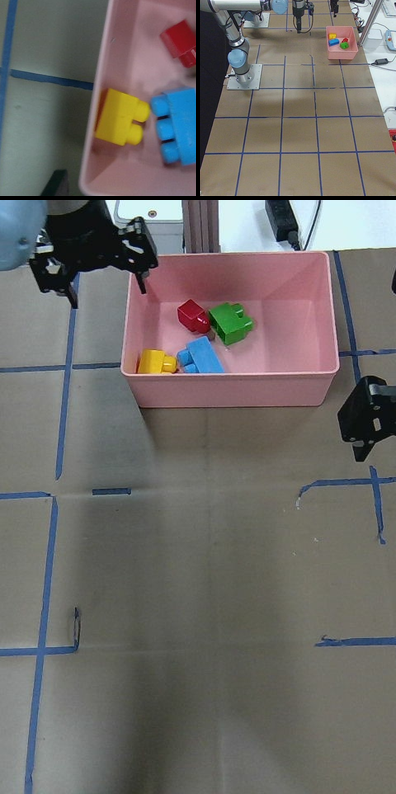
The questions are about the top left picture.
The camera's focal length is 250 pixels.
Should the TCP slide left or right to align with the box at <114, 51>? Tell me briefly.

I'm going with left.

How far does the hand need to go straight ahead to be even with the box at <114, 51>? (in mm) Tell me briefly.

182 millimetres ahead.

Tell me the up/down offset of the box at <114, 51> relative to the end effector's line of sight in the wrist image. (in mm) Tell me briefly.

The box at <114, 51> is 81 millimetres up.

